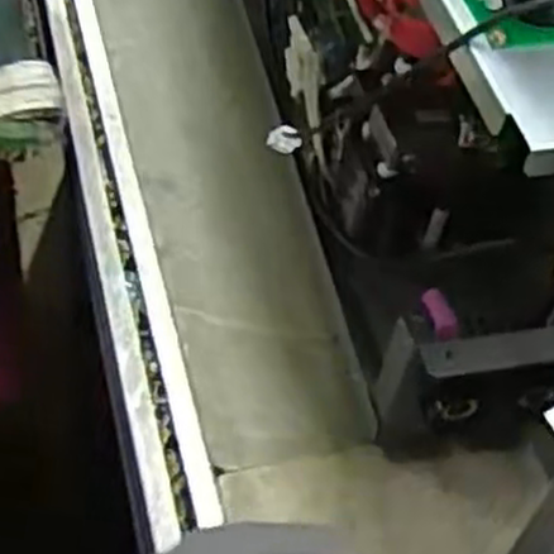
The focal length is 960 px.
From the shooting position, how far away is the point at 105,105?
0.710m

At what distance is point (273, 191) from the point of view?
0.682 m

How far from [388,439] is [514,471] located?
7.6cm

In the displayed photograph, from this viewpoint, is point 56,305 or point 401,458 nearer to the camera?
point 401,458

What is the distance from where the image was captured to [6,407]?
0.980 m

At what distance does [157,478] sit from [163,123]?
279 mm

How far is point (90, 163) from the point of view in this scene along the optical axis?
66.6 cm

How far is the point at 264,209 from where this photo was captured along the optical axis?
26.41 inches

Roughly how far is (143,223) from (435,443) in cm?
23.0

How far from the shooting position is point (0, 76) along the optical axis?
26.49 inches

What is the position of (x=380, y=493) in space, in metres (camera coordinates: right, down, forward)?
(0.056, 0.117, 0.549)

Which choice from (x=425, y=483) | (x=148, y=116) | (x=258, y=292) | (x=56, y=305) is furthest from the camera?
(x=56, y=305)

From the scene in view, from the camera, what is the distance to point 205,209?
2.186 feet

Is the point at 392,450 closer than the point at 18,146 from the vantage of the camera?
Yes

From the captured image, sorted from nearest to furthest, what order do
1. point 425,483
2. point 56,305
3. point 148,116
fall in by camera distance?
point 425,483 < point 148,116 < point 56,305

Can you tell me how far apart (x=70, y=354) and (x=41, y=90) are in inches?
14.46

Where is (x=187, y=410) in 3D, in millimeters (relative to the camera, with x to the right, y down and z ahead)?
(-51, 75, 565)

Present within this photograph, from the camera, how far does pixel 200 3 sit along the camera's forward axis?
2.631 feet

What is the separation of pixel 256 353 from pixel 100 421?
16.17 inches

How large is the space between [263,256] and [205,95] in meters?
0.155

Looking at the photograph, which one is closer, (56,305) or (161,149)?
(161,149)

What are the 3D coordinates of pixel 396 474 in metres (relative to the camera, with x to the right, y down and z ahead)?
(0.066, 0.108, 0.556)

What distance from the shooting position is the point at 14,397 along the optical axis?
3.214 feet
